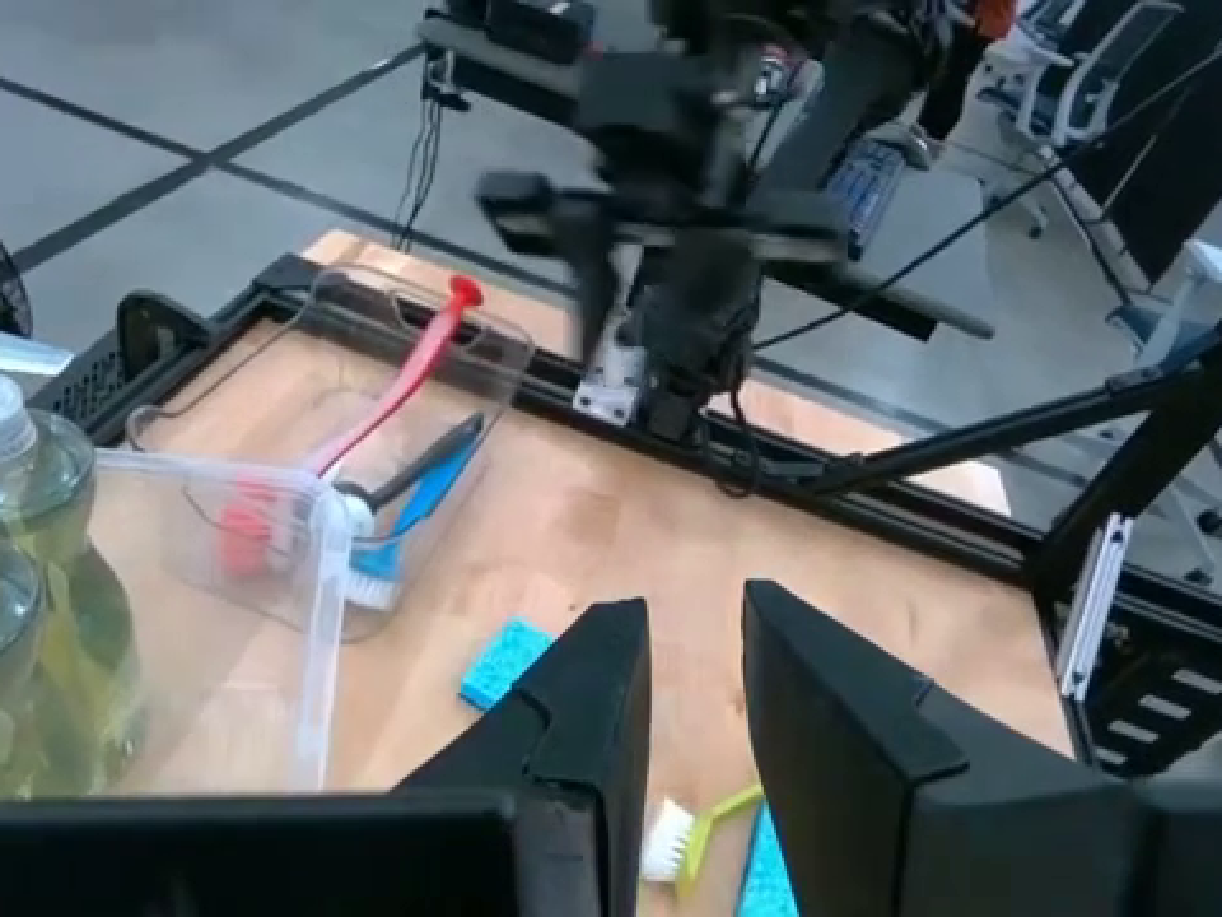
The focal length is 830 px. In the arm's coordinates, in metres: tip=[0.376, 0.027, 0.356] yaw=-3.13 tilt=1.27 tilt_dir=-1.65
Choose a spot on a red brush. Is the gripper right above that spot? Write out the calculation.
Red brush: at (243, 520)
Where the gripper would land: below the picture
Gap right in the picture ≈ -0.131 m
Gap up in the picture ≈ 0.230 m
Picture right, in the arm's axes = (cos(yaw), sin(yaw)) = (cos(-3.13), sin(-3.13)) = (-1.000, -0.012)
Picture up, in the arm's axes = (-sin(yaw), cos(yaw)) = (0.012, -1.000)
Move = gap right · picture right + gap up · picture up = -0.131 · (-1.000, -0.012) + 0.230 · (0.012, -1.000) = (0.134, -0.228) m
Goal = tip + move = (0.376, 0.027) + (0.134, -0.228) = (0.510, -0.201) m
Distance to move = √(0.134² + (-0.228)²) = 0.264 m
Lined up (within 0.02 m)? 0.264 ≥ 0.02, so no
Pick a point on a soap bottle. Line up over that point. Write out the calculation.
Soap bottle: at (11, 447)
Where the gripper would land: below the picture
Gap right in the picture ≈ -0.182 m
Gap up in the picture ≈ 0.148 m
Picture right, in the arm's axes = (cos(yaw), sin(yaw)) = (cos(-3.13), sin(-3.13)) = (-1.000, -0.012)
Picture up, in the arm's axes = (-sin(yaw), cos(yaw)) = (0.012, -1.000)
Move = gap right · picture right + gap up · picture up = -0.182 · (-1.000, -0.012) + 0.148 · (0.012, -1.000) = (0.184, -0.146) m
Goal = tip + move = (0.376, 0.027) + (0.184, -0.146) = (0.560, -0.119) m
Distance to move = √(0.184² + (-0.146)²) = 0.235 m
Lined up before moving (within 0.02 m)? 0.235 ≥ 0.02, so no
